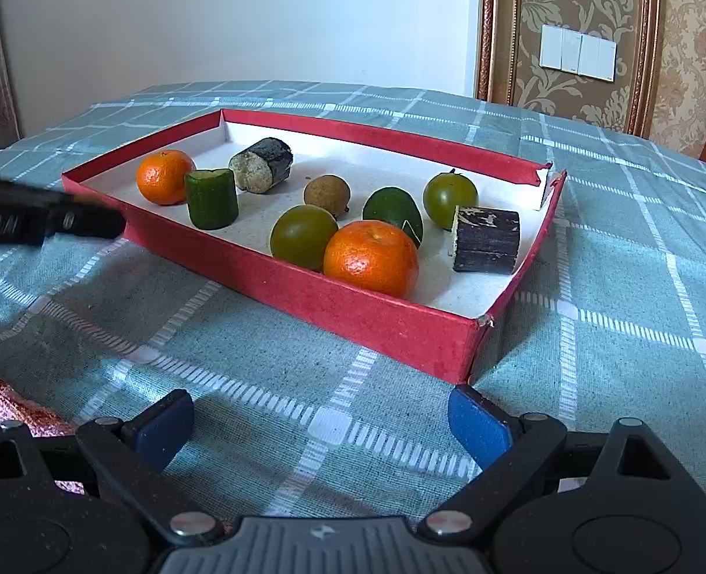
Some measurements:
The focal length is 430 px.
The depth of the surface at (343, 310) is 17.6 centimetres.
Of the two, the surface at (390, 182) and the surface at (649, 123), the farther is the surface at (649, 123).
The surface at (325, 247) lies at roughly 20.7 centimetres from the camera.
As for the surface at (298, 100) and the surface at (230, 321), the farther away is the surface at (298, 100).
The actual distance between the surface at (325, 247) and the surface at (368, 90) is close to 49.5 centimetres.
